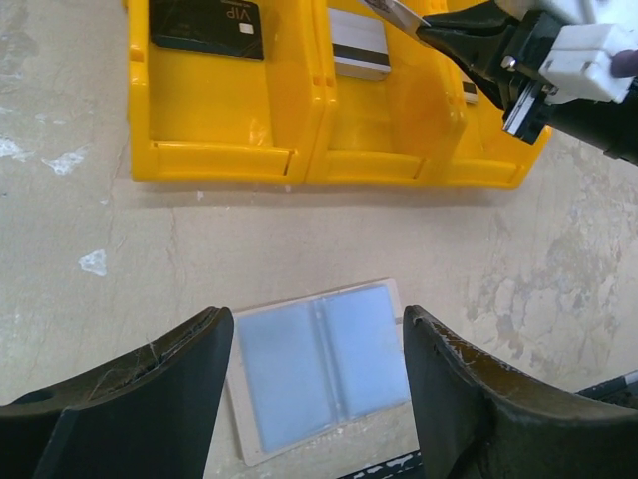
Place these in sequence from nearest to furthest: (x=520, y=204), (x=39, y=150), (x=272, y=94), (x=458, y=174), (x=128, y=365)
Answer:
(x=128, y=365)
(x=39, y=150)
(x=272, y=94)
(x=458, y=174)
(x=520, y=204)

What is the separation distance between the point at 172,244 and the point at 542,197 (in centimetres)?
41.3

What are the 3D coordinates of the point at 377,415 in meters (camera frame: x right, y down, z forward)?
(0.048, 0.145, 0.348)

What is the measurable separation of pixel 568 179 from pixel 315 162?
1.229 feet

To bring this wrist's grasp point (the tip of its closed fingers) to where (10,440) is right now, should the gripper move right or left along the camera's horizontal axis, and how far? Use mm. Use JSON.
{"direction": "left", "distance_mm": 33}

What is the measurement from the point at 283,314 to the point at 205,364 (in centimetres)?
21.2

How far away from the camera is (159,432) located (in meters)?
0.088

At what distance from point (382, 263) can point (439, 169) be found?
0.096m

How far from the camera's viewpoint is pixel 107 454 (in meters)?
0.068

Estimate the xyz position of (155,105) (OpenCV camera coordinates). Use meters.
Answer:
(-0.120, -0.098, 0.318)

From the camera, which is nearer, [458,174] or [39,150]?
[39,150]

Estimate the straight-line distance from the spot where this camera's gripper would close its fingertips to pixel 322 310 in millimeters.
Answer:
193

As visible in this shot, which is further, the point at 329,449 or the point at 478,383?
the point at 329,449

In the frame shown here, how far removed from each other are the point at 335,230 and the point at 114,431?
301 millimetres

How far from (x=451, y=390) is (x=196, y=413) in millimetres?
64

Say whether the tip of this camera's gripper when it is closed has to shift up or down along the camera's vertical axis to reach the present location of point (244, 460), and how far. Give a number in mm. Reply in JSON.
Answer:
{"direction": "down", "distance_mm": 126}

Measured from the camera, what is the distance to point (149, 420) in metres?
0.083

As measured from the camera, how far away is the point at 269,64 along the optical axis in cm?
35.4

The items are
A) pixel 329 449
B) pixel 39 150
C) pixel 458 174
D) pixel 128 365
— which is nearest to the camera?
pixel 128 365

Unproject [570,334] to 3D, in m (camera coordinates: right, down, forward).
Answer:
(0.283, 0.107, 0.465)

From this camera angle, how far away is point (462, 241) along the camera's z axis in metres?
0.423

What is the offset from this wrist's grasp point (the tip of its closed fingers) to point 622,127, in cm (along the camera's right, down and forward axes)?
(13.8, -7.7, 3.8)

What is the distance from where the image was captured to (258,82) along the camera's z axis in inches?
14.09

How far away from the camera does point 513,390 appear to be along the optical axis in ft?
0.243

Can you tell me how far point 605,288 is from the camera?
508 millimetres

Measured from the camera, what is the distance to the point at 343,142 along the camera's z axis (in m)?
0.382

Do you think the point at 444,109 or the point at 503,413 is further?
the point at 444,109
